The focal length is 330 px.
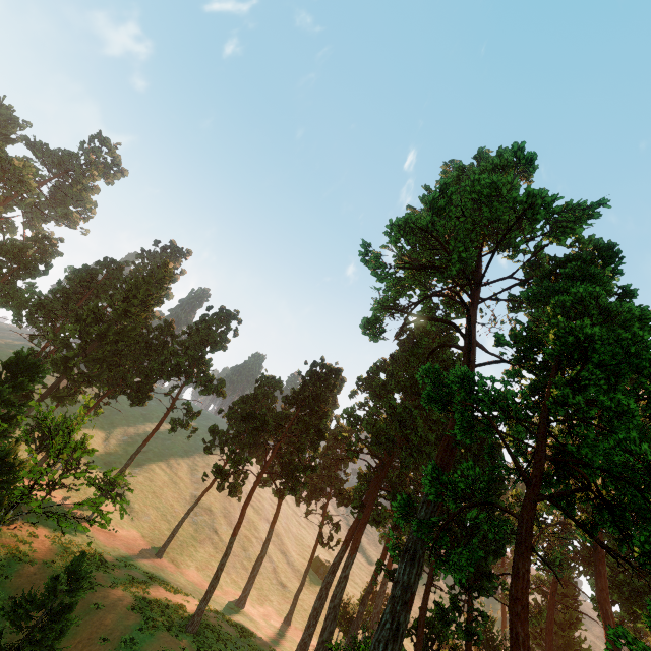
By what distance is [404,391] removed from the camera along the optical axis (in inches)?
1375

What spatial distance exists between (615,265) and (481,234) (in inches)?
482

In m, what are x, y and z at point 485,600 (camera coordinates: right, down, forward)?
(38.91, 66.83, 79.06)

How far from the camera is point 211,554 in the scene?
43.4m

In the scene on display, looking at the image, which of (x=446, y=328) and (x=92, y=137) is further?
(x=92, y=137)

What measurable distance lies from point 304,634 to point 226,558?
33.2 ft

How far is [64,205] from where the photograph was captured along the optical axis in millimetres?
66375

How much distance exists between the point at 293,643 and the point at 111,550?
2003cm

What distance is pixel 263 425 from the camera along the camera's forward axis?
30344 mm

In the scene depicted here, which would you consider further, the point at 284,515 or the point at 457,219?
the point at 284,515

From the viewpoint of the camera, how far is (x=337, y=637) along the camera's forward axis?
3812cm

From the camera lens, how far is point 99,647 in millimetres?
18719

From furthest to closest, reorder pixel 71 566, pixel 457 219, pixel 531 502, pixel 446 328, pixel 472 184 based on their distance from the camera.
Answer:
pixel 446 328 > pixel 457 219 > pixel 472 184 > pixel 71 566 > pixel 531 502

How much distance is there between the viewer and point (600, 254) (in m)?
19.7

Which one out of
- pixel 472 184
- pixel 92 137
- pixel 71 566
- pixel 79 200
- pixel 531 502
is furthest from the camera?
pixel 92 137

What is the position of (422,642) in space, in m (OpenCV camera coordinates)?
(6.47, 21.11, 21.69)

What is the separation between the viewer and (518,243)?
80.3 feet

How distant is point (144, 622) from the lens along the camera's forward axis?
2120 cm

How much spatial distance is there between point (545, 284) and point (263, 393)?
35.4m

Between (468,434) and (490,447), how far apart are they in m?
3.70

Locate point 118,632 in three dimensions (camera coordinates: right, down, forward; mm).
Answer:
(-12580, 18638, 19781)

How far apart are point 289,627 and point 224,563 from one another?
20296mm

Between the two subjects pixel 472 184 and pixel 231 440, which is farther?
pixel 231 440
